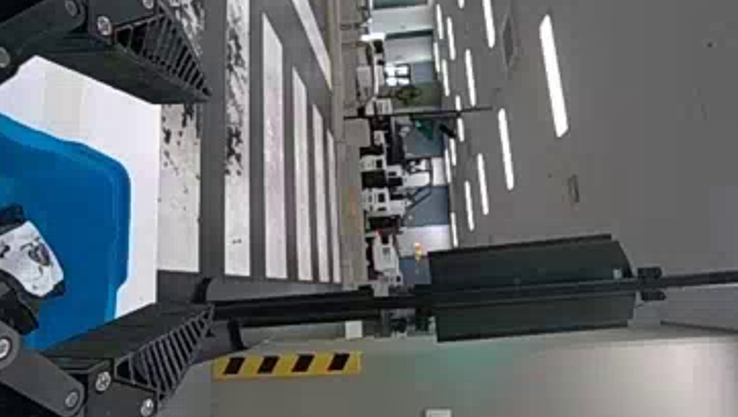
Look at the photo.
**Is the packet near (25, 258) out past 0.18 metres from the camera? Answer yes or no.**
Yes.

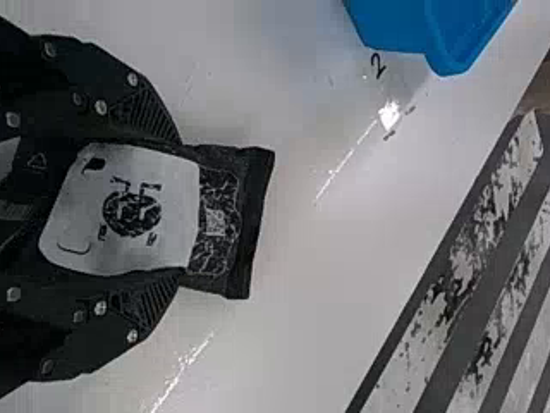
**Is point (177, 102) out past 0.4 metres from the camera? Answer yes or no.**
No.

